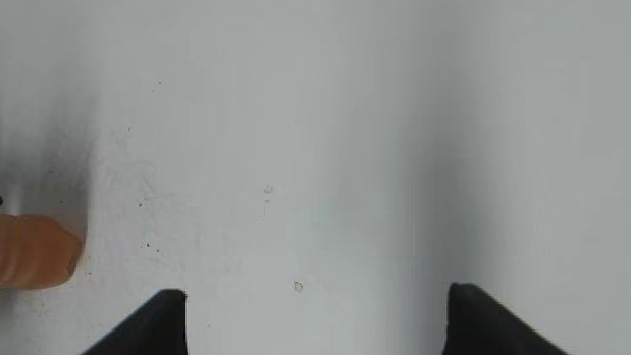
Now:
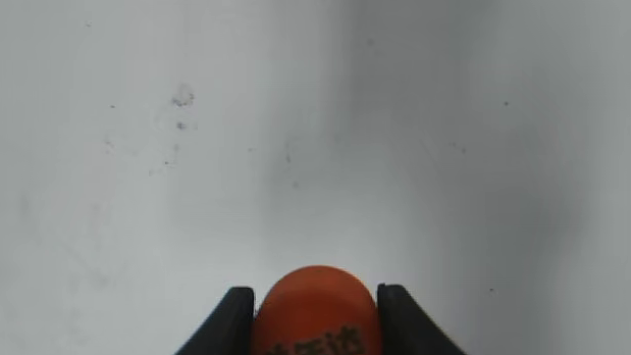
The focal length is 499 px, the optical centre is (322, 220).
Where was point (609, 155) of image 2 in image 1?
[445, 210]
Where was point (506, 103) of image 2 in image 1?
[402, 190]
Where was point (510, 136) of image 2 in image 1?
[404, 202]
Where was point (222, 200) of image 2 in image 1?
[283, 230]
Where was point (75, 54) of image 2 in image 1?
[226, 172]
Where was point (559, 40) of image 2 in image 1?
[420, 165]
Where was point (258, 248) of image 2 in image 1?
[297, 252]
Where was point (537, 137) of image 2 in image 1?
[415, 203]
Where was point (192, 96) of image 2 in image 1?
[272, 187]
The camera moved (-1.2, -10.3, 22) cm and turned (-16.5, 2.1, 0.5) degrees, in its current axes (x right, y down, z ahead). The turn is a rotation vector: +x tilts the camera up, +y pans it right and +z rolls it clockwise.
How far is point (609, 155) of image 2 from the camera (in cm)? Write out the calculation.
In image 1: (445, 210)
Lens distortion: small
Corrected for the turn = (445, 210) rotated by (16.5, -2.1, -0.5) degrees = (430, 61)
Shift in x = 430 - 609 = -179 px
Pixels from centre = 430 - 322 = 108 px
Depth = (focal length * move right - pixels from centre * move ahead) / shift = (499 * (-1.2) - 108 * 22) / (-179) = (-598.8 - 2376) / (-179) = -2974.8 / (-179) = 16.6 cm
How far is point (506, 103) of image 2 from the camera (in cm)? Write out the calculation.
In image 1: (402, 190)
Lens distortion: small
Corrected for the turn = (402, 190) rotated by (16.5, -2.1, -0.5) degrees = (387, 39)
Shift in x = 387 - 506 = -119 px
Pixels from centre = 387 - 322 = 65 px
Depth = (focal length * move right - pixels from centre * move ahead) / shift = (499 * (-1.2) - 65 * 22) / (-119) = (-598.8 - 1430) / (-119) = -2028.8 / (-119) = 17.0 cm
